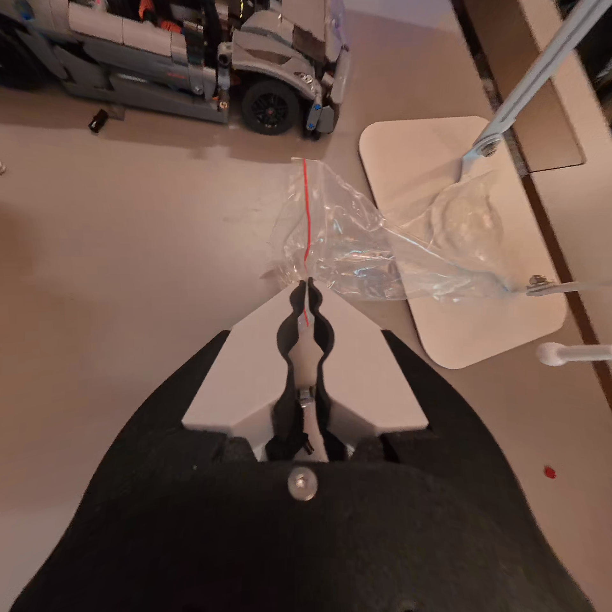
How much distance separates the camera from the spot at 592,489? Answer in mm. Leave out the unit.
224
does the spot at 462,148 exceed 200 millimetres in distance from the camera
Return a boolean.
true
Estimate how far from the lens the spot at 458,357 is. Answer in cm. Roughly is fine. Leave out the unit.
21
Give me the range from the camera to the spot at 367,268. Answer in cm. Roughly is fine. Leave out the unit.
20
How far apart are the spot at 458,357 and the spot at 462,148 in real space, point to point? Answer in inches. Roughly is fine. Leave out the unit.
8
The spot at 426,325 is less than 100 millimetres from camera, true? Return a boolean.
false
